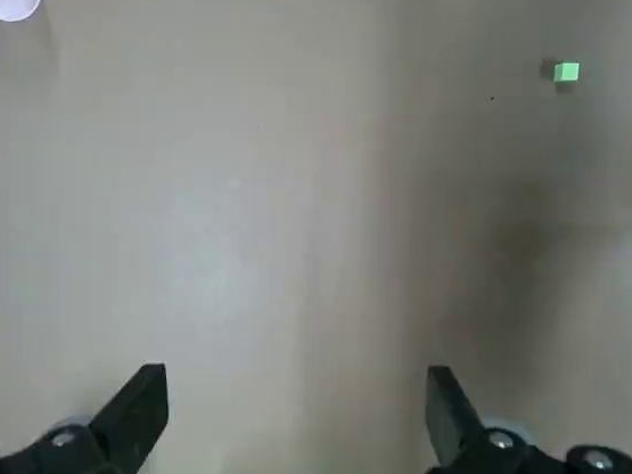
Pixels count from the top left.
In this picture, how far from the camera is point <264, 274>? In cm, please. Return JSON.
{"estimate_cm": 61.2}
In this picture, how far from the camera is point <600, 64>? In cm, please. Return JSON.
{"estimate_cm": 54.9}
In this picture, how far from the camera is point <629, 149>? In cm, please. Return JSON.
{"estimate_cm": 56.9}
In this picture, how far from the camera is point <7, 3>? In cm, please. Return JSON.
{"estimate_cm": 52.6}
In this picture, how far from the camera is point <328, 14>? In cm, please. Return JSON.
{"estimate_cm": 54.5}
